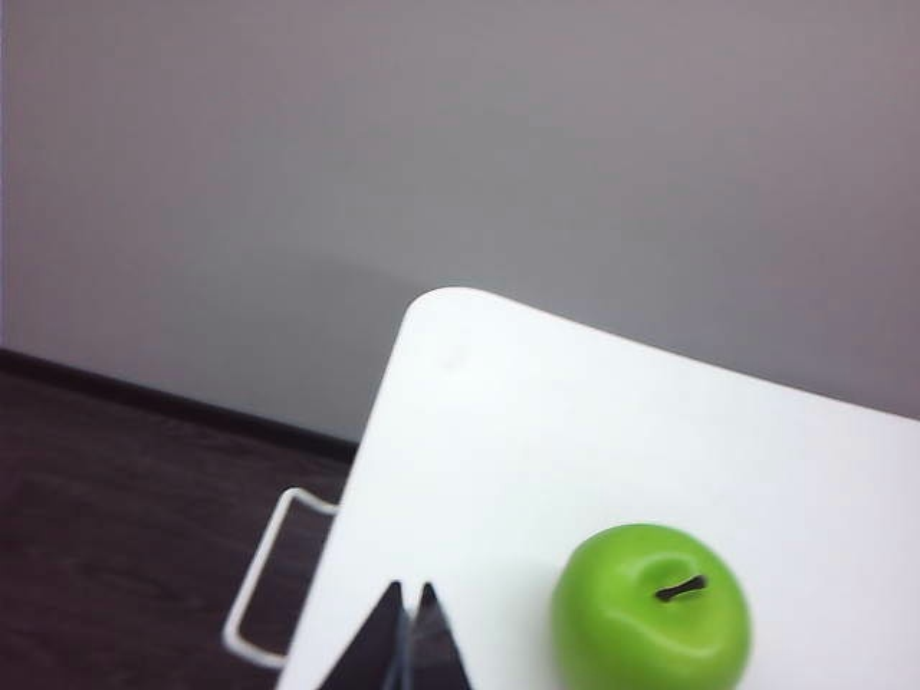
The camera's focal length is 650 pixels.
What's the sideways correction so the jaws line up with the apple?
Answer:
right: 2.9 inches
how much further does the gripper need to advance to be level with the apple
Answer:
3.9 inches
how far is the apple off the gripper line vertically in the hand cam
Answer:
down: 4.8 inches
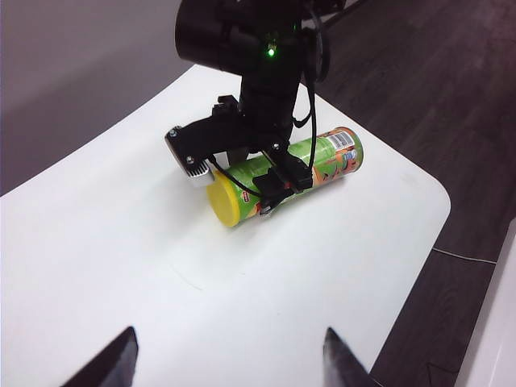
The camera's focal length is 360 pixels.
What's the sideways correction so the jaws line up with the yellow lid?
Answer:
left: 1.7 inches
how much further does the gripper need to advance to be level with the yellow lid
Answer:
11.6 inches
